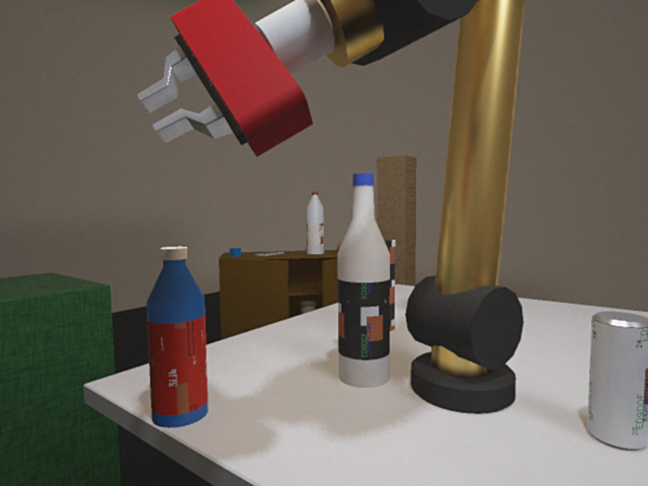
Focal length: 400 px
The depth at the can at (619, 380) is 40.8cm.
The depth at the spot at (368, 319) is 55.8cm.
The depth at the bottle at (363, 295) is 55.6cm.
